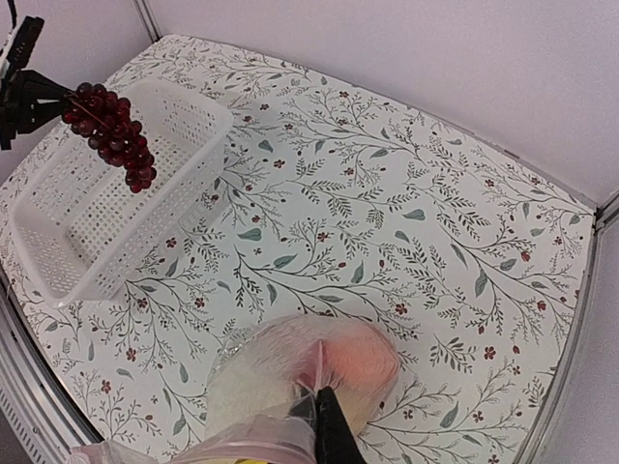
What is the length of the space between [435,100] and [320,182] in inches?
10.28

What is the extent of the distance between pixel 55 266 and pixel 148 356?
7.65 inches

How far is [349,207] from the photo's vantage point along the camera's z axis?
0.453 meters

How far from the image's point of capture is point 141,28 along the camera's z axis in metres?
0.754

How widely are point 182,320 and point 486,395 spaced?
389mm

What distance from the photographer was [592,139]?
1.204 feet

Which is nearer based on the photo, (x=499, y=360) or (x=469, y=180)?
(x=499, y=360)

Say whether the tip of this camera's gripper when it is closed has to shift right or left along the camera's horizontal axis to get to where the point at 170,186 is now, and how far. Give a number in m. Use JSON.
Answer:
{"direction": "left", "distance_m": 0.170}

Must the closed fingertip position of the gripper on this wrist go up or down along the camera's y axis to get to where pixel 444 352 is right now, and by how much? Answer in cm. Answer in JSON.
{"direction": "down", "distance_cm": 9.2}

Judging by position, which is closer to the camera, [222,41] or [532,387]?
[532,387]

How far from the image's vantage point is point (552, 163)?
45.2 centimetres

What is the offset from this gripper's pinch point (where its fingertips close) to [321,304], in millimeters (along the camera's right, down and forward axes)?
(12, 38, 298)

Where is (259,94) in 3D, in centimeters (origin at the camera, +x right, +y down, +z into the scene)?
(-9.7, -25.7, 58.6)

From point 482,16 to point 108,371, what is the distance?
2.315 feet

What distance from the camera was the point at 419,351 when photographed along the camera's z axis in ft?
1.161

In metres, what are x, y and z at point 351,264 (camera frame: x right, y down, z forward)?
(0.052, 0.044, 0.413)

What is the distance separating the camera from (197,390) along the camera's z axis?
349 mm

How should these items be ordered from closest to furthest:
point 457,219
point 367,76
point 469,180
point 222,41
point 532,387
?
point 532,387 < point 457,219 < point 469,180 < point 367,76 < point 222,41

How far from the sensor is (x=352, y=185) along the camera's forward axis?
47.0cm

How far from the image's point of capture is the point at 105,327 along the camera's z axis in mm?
391

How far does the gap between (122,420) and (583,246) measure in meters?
0.707

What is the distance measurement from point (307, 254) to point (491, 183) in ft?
1.001

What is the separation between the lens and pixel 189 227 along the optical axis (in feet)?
1.499

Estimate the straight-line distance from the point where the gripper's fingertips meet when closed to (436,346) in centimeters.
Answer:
31.2

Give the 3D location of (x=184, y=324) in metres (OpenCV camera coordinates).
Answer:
(-0.162, 0.121, 0.390)

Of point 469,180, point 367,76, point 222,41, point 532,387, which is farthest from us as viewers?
point 222,41

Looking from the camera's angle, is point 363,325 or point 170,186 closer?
point 363,325
